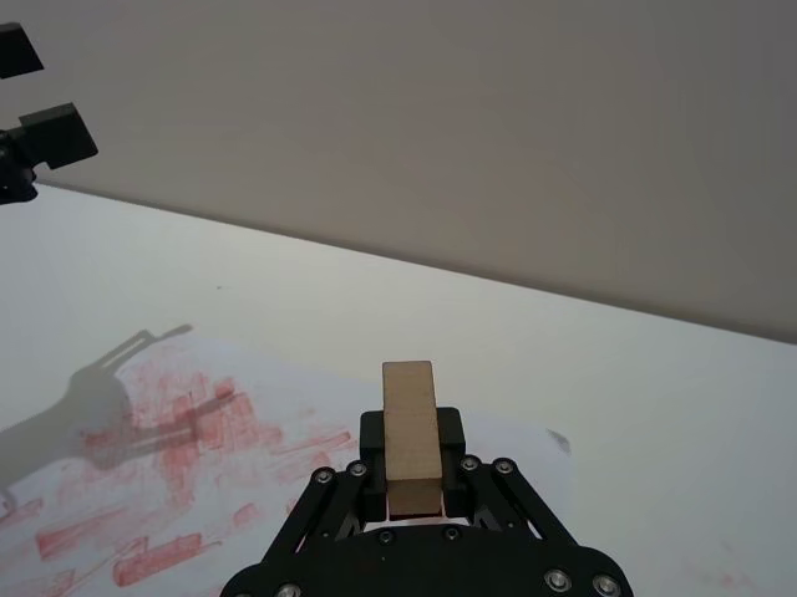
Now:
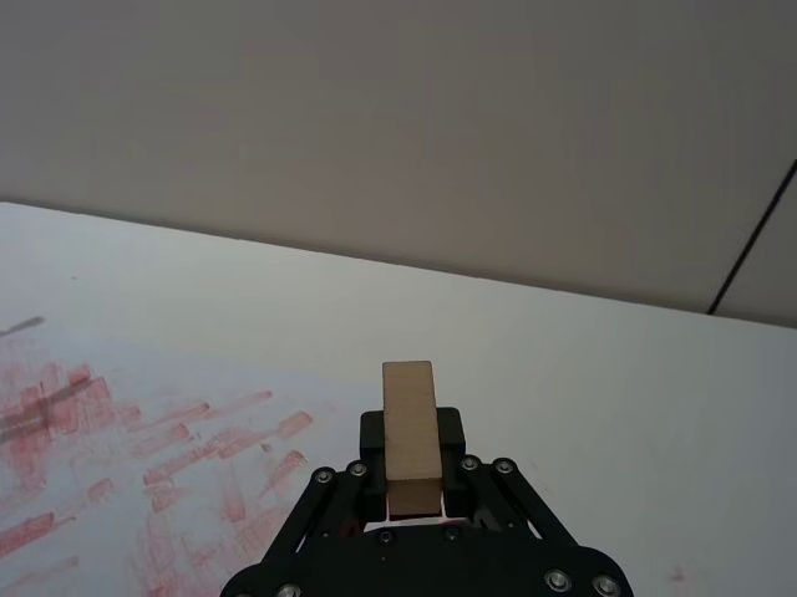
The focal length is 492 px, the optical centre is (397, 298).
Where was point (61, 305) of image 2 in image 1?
[208, 314]
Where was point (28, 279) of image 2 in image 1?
[179, 286]
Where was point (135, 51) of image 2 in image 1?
[294, 66]
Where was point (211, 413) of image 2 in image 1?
[352, 443]
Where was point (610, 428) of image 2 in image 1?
out of view
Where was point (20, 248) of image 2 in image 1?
[173, 255]
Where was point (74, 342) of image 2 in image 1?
[219, 353]
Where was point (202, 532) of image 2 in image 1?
hidden
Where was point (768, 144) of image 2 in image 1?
out of view
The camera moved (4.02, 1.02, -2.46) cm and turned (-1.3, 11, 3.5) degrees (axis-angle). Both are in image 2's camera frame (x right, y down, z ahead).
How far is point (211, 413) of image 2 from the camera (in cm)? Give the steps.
Same point in image 1: (352, 443)
Lens distortion: small
Corrected for the turn = (352, 443) rotated by (1.3, -11, -3.5) degrees = (264, 441)
Parallax in x = 264 - 211 = 53 px
Pixels from centre = 264 - 397 = -133 px
Depth = (focal length * move right - pixels from centre * move ahead) / parallax = (492 * 4.02 - (-133) * (-2.46)) / 53 = (1977.84 - 327.18) / 53 = 1650.66 / 53 = 31.1 cm
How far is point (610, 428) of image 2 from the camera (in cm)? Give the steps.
Same point in image 1: out of view, so can't triangulate
Depth ≈ 30.3 cm
